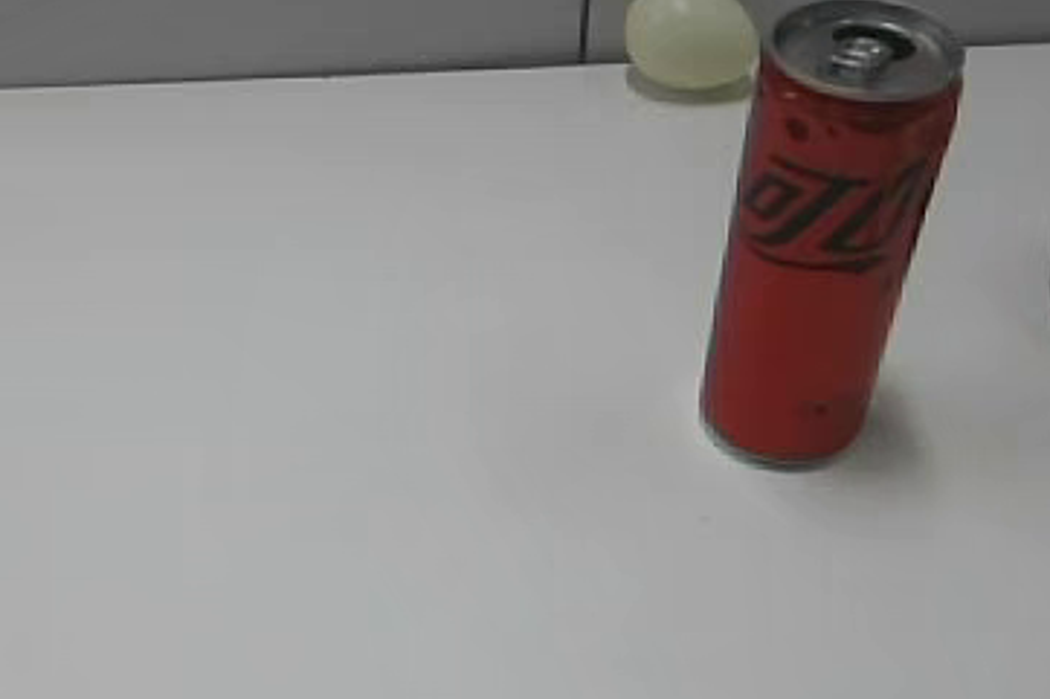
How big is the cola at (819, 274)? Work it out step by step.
Physical size ≈ 14.3 cm
Opposite edges: (779, 468), (876, 2)
Size in pixels = √((876 - 779)² + (468 - 2)²) = 476 px
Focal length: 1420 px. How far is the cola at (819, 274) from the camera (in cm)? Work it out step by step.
Distance = focal length × physical size / size in pixels = 1420 × 14.3 / 476 = 42.7 cm
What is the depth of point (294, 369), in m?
0.506
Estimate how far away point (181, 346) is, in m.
0.517
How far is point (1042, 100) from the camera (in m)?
0.624
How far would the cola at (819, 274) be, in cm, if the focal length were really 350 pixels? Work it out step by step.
Distance = focal length × physical size / size in pixels = 350 × 14.3 / 476 = 10.5 cm
